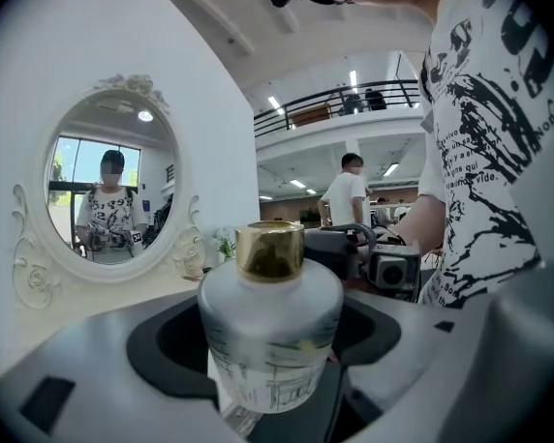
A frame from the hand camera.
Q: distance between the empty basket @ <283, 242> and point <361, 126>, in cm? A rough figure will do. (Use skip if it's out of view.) skip
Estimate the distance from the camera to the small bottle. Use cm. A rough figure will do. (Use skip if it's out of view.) The small bottle is at a depth of 7 centimeters.
